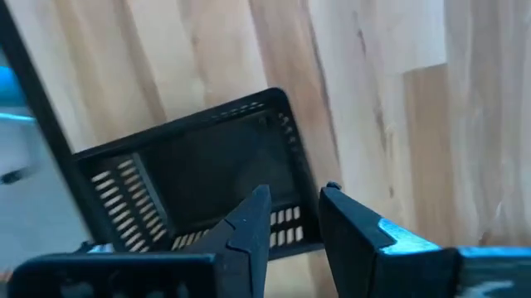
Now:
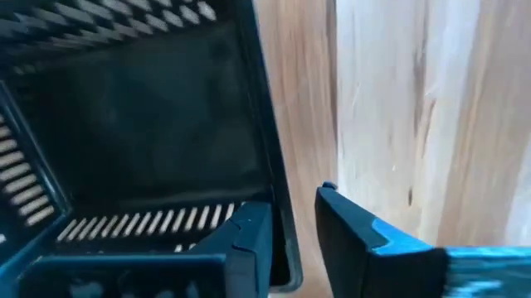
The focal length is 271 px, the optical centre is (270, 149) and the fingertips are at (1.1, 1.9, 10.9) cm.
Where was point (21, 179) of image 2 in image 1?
[149, 213]
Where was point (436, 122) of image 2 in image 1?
[395, 145]
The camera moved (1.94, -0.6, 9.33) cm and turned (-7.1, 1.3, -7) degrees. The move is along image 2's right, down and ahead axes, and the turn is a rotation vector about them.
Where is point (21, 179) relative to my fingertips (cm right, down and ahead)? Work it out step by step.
In image 1: (149, 213)
Lens distortion: small
Corrected for the turn = (149, 213) rotated by (7.1, -1.3, 7) degrees = (139, 164)
Disparity in x = 139 - 21 = 118 px
Pixels from centre = 139 - 270 = -131 px
Depth = (focal length · move right - pixels from centre · move ahead) / disparity = (271 · 1.94 - (-131) · 9.33) / 118 = (525.74 - (-1222.23)) / 118 = 1747.97 / 118 = 14.8 cm
Right of the camera ≈ -13.9 cm
Down from the camera ≈ 1.6 cm
From the fingertips = (right, down, depth) - fingertips = (-13.9, 1.6, 14.8) - (1.1, 1.9, 10.9) = (-15.0, -0.3, 3.9) cm
Between the fingers? no
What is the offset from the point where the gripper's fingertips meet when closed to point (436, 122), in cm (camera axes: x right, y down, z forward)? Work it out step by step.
In image 1: (395, 145)
Lens distortion: small
Corrected for the turn = (395, 145) rotated by (7.1, -1.3, 7) degrees = (390, 126)
Disparity in x = 390 - 436 = -46 px
Pixels from centre = 390 - 270 = 120 px
Depth = (focal length · move right - pixels from centre · move ahead) / disparity = (271 · 1.94 - 120 · 9.33) / (-46) = (525.74 - 1119.6) / (-46) = -593.86 / (-46) = 12.9 cm
Right of the camera = (x - centre x) · depth / focal length = (436 - 270) · 12.9 / 271 = 7.9 cm
Down from the camera = (y - centre y) · depth / focal length = (122 - 149) · 12.9 / 271 = -1.3 cm
From the fingertips = (right, down, depth) - fingertips = (7.9, -1.3, 12.9) - (1.1, 1.9, 10.9) = (6.8, -3.2, 2.0) cm
Between the fingers? no
